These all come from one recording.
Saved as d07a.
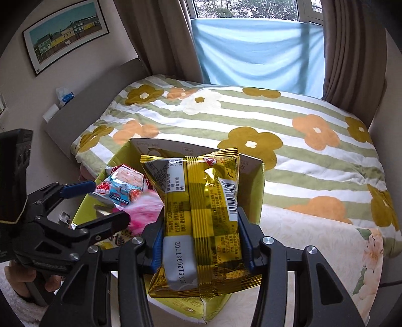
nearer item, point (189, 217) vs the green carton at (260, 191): Point (189, 217).
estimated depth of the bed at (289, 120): 26.0 in.
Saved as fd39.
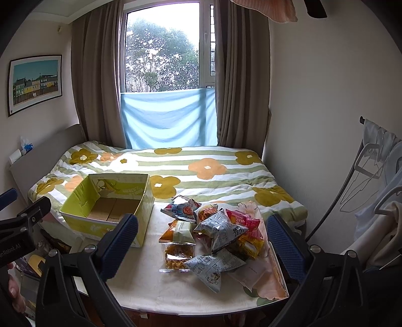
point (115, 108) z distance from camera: 53.7 in.
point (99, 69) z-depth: 45.9 in.
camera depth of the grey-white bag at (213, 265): 11.9 in.
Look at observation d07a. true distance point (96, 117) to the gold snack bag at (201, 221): 48.1 in.
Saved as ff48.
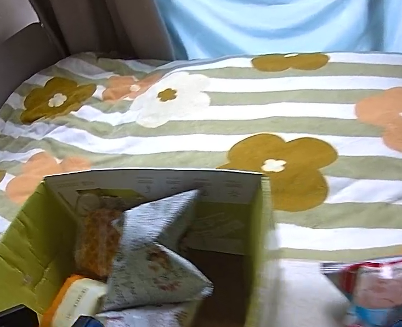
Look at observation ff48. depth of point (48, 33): 54.4 in.
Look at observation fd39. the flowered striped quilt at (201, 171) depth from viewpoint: 42.8 in.
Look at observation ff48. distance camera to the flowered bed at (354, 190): 24.5 in.
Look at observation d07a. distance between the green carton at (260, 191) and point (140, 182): 7.4 in.
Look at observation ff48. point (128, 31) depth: 56.4 in.
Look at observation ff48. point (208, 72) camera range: 43.6 in.
